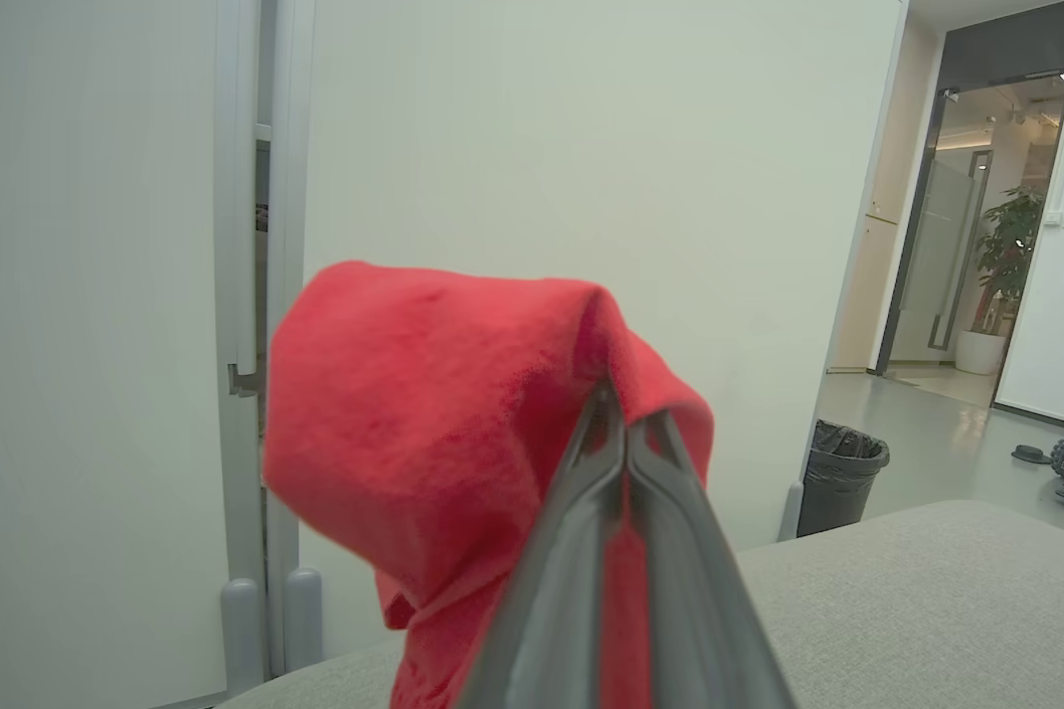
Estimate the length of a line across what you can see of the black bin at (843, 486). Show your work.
True span ≈ 16.1 cm
Opposite edges: (803, 477), (869, 493)
Apparent span = sqrt((869 - 803)^2 + (493 - 477)^2) = 68 px
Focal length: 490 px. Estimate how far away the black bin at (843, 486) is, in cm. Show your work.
Distance = focal length * true span / apparent span = 490 * 16.1 / 68 = 116.0 cm
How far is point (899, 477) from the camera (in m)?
1.958
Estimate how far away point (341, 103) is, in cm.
53.9
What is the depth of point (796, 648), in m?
0.399
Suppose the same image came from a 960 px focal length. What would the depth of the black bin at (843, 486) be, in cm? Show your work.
Distance = focal length * true span / apparent span = 960 * 16.1 / 68 = 227.3 cm
